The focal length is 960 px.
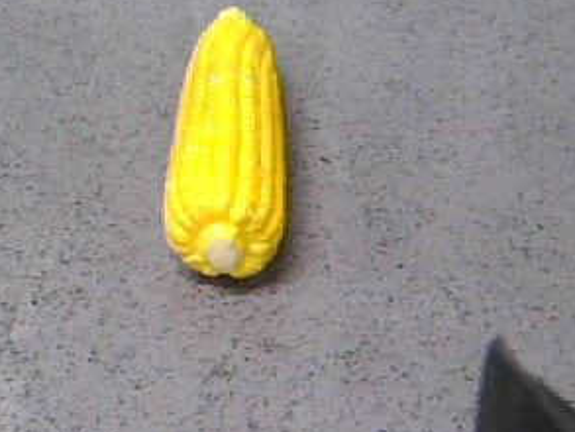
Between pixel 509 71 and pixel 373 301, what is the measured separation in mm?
184

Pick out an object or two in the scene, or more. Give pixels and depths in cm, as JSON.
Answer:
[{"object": "corn", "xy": [228, 144], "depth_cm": 38.9}]

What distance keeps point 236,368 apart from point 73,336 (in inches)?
2.57

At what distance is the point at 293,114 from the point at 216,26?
58mm

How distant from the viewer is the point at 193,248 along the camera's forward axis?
1.237 ft

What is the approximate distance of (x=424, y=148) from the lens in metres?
0.47

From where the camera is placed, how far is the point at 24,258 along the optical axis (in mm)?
403

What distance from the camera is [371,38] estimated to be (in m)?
0.54

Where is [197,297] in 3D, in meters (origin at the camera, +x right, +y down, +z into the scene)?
(-0.037, 0.033, 0.390)

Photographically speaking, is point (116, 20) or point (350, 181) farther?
point (116, 20)

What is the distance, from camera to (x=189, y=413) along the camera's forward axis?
13.76 inches

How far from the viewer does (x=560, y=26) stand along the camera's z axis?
1.808 ft

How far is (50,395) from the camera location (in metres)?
0.35

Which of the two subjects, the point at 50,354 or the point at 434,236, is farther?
the point at 434,236

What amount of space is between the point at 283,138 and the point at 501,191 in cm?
10.2

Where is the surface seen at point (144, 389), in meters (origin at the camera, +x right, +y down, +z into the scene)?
(-0.053, 0.064, 0.356)

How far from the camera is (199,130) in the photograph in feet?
1.30
